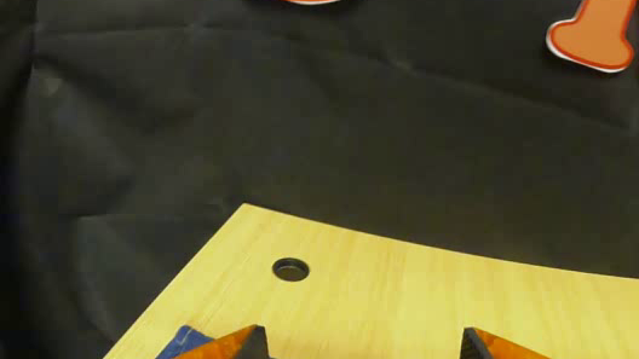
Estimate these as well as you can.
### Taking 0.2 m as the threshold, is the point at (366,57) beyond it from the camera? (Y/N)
Y.

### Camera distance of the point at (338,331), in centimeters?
I'd say 44.4 cm.

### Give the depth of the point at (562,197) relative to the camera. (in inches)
The camera is 20.8 in from the point at (562,197).

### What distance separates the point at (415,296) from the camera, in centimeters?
About 52.1 cm from the camera.

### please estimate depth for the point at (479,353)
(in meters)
That's 0.122 m.

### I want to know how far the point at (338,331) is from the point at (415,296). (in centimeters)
Roughly 14.1 cm.

